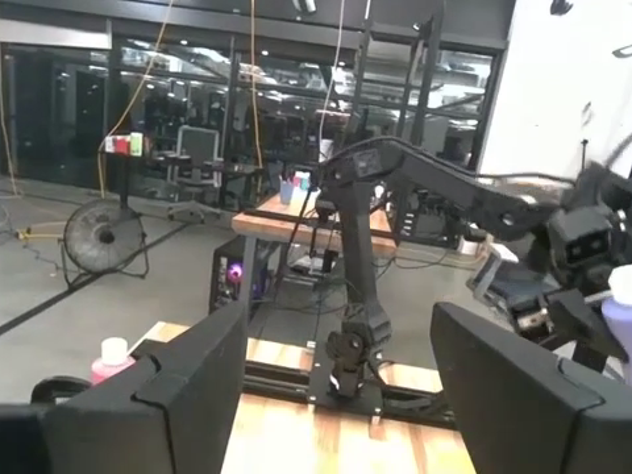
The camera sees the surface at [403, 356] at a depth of 2.61 m.
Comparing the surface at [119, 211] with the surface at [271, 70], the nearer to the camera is the surface at [119, 211].
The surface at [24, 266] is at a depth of 3.16 m.
